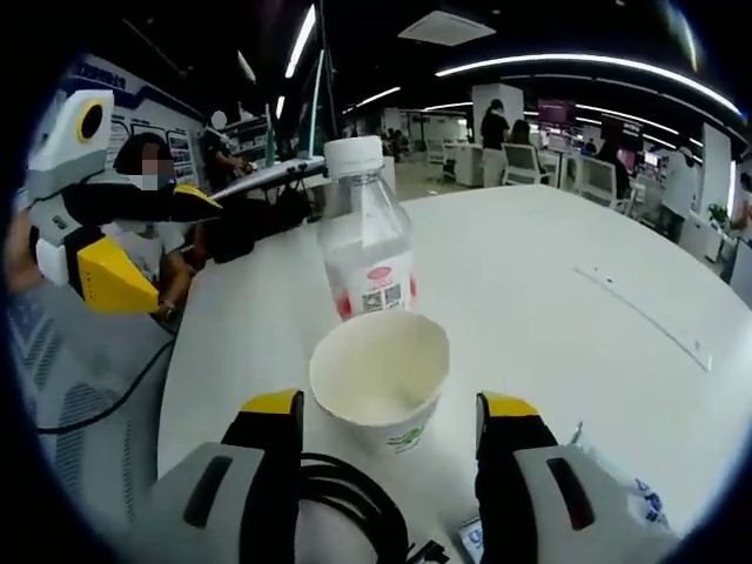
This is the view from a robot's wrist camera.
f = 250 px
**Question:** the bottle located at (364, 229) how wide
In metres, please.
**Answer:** 0.05 metres

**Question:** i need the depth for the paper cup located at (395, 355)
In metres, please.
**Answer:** 0.14 metres

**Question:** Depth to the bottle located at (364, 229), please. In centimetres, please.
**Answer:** 13 centimetres

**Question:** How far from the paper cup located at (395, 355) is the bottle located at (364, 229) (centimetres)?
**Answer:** 7 centimetres

